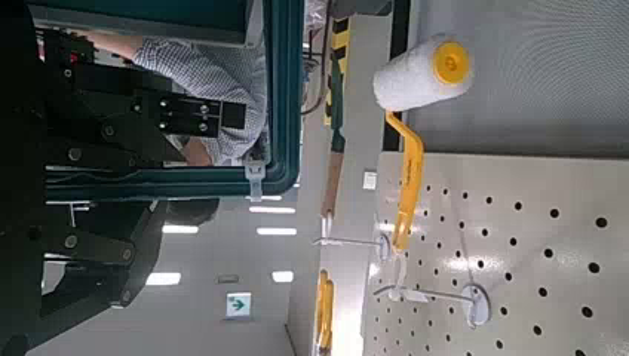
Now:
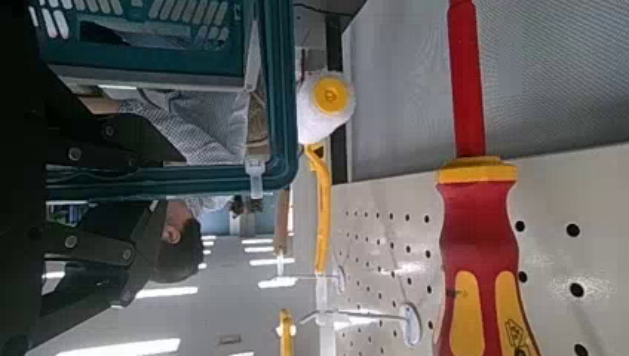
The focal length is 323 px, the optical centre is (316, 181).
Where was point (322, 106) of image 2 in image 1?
[442, 75]
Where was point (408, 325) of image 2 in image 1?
[474, 306]
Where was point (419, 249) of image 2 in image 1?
[500, 235]
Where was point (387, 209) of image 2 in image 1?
[461, 188]
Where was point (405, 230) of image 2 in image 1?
[484, 213]
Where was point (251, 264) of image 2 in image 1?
[250, 210]
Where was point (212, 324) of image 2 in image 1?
[213, 263]
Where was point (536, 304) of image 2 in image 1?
out of view
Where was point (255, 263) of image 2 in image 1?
[255, 209]
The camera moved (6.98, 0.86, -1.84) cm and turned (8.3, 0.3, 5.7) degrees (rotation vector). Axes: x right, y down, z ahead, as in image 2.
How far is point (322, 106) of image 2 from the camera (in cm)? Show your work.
In image 1: (442, 75)
Lens distortion: small
Corrected for the turn = (442, 75) rotated by (-8.3, -0.3, -5.7) degrees = (427, 114)
Shift in x = 427 - 322 = 105 px
Pixels from centre = 427 - 316 = 111 px
Depth = (focal length * move right - pixels from centre * move ahead) / shift = (323 * 6.98 - 111 * (-1.84)) / 105 = (2254.54 - (-204.24)) / 105 = 2458.78 / 105 = 23.4 cm
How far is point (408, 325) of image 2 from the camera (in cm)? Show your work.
In image 1: (474, 306)
Lens distortion: small
Corrected for the turn = (474, 306) rotated by (-8.3, -0.3, -5.7) degrees = (497, 345)
Shift in x = 497 - 408 = 89 px
Pixels from centre = 497 - 316 = 181 px
Depth = (focal length * move right - pixels from centre * move ahead) / shift = (323 * 6.98 - 181 * (-1.84)) / 89 = (2254.54 - (-333.04)) / 89 = 2587.58 / 89 = 29.1 cm
